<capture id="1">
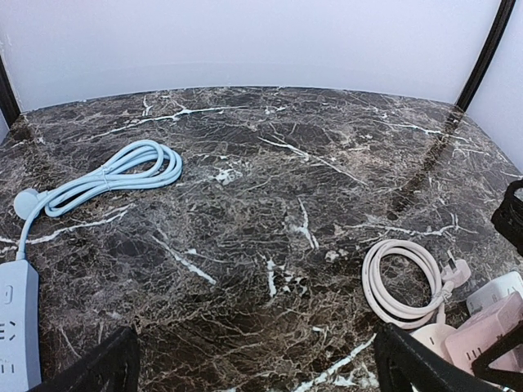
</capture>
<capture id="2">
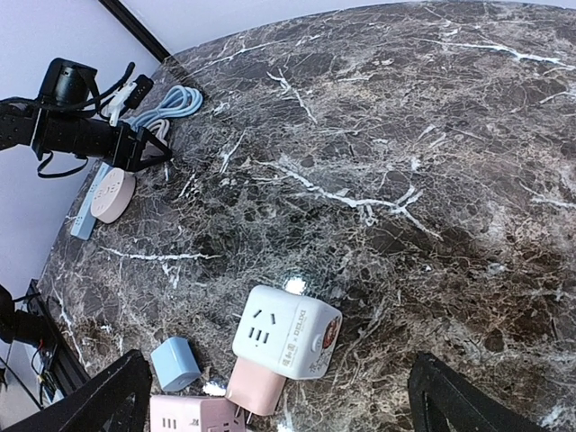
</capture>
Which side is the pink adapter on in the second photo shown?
Left

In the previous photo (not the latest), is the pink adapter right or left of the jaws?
Right

